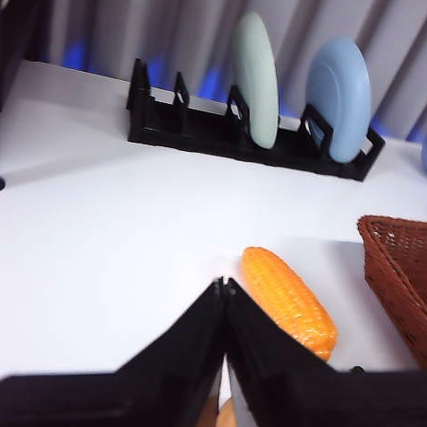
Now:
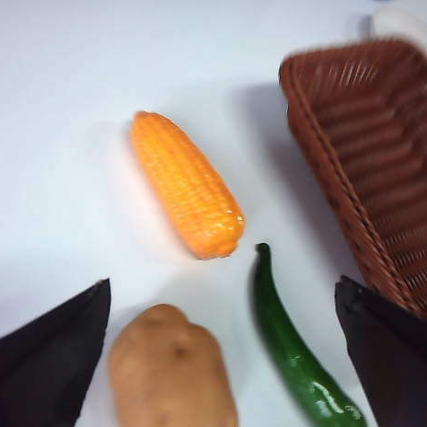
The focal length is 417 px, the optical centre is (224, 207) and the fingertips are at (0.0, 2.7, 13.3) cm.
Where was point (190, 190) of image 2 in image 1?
[287, 299]
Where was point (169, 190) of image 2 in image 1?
[270, 301]
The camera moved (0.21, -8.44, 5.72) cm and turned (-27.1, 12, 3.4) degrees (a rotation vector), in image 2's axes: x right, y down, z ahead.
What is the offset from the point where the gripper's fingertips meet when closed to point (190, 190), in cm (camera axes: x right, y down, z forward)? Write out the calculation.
Same point in image 1: (287, 299)
Lens distortion: small
With the camera's turn undone = (287, 299) rotated by (27.1, -12, -3.4) degrees = (197, 96)
Disparity in y = 96 - 190 = -94 px
Pixels from centre = 96 - 207 = -111 px
Depth = (focal length * move down - pixels from centre * move ahead) / disparity = (417 * (-8.44) - (-111) * 5.72) / (-94) = (-3519.48 - (-634.92)) / (-94) = -2884.56 / (-94) = 30.7 cm
Right of the camera = (x - centre x) * depth / focal length = (190 - 224) * 30.7 / 417 = -2.5 cm
Down from the camera = (y - centre y) * depth / focal length = (190 - 207) * 30.7 / 417 = -1.3 cm
Offset = (right, down, depth) - fingertips = (-2.5, -1.3, 30.7) - (0.0, 2.7, 13.3) = (-2.5, -4.0, 17.4) cm
Between the fingers? no
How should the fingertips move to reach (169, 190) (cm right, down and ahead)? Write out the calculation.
Same point in image 1: (270, 301)
Lens distortion: small
With the camera's turn undone = (270, 301) rotated by (27.1, -12, -3.4) degrees = (180, 99)
Disparity in y = 99 - 190 = -91 px
Pixels from centre = 99 - 207 = -108 px
Depth = (focal length * move down - pixels from centre * move ahead) / disparity = (417 * (-8.44) - (-108) * 5.72) / (-91) = (-3519.48 - (-617.76)) / (-91) = -2901.72 / (-91) = 31.9 cm
Right of the camera = (x - centre x) * depth / focal length = (169 - 224) * 31.9 / 417 = -4.2 cm
Down from the camera = (y - centre y) * depth / focal length = (190 - 207) * 31.9 / 417 = -1.3 cm
Offset = (right, down, depth) - fingertips = (-4.2, -1.3, 31.9) - (0.0, 2.7, 13.3) = (-4.2, -4.0, 18.6) cm
Between the fingers? no
